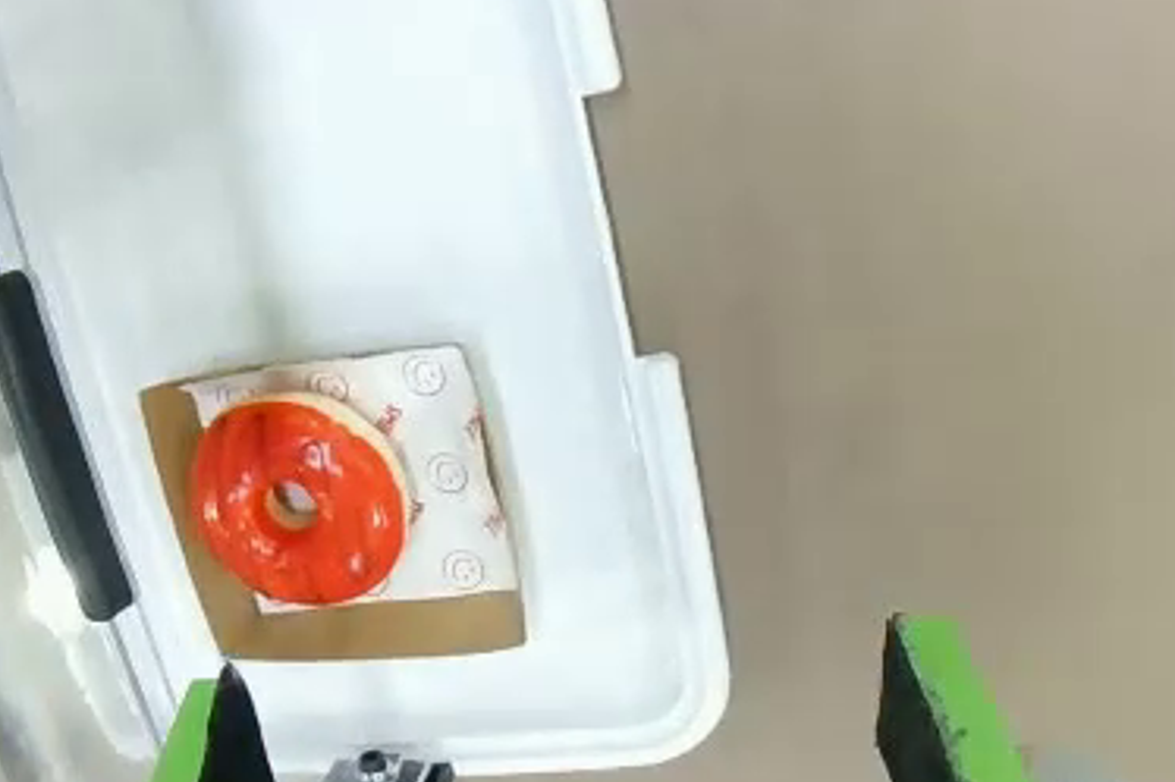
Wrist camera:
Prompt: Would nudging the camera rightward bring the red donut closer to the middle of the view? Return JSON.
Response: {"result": "no"}

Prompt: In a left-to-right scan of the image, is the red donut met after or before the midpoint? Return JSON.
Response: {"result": "before"}

